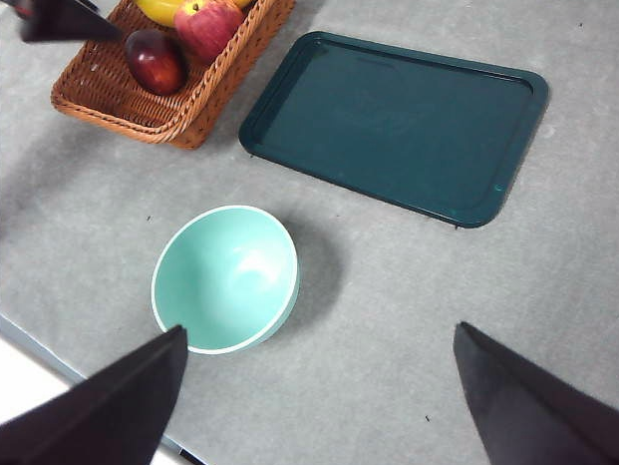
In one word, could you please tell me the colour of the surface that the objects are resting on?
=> Grey
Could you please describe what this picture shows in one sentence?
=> A dark green rectangular tray, an empty mint-green bowl and a woven basket holding fruit sit on a grey surface, with dark gripper fingers visible at the bottom edge.
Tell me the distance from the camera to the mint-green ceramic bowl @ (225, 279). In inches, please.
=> Approximately 15.8 inches.
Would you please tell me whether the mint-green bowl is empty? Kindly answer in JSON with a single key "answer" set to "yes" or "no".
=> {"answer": "yes"}
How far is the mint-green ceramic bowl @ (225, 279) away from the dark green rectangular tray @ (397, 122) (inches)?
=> Approximately 8.5 inches.
